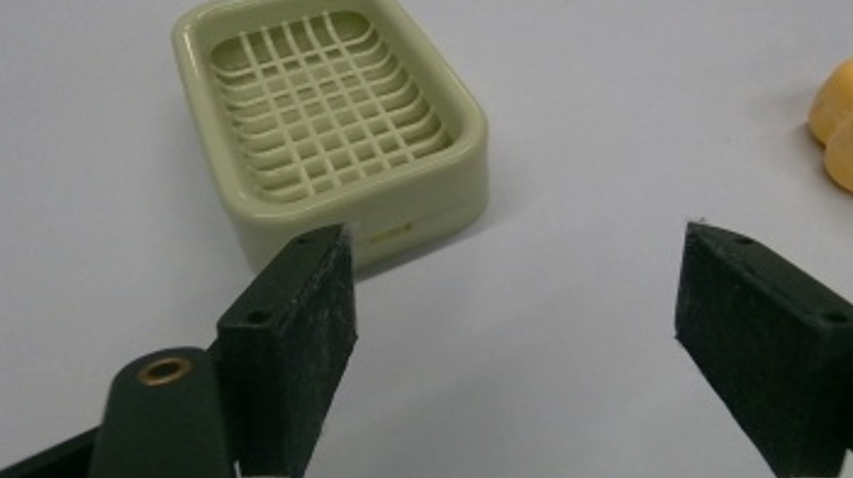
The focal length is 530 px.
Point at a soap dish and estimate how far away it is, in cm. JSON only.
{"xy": [332, 120], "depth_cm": 18.9}
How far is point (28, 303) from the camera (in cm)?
16.2
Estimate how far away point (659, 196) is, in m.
0.193
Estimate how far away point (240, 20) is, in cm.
21.0
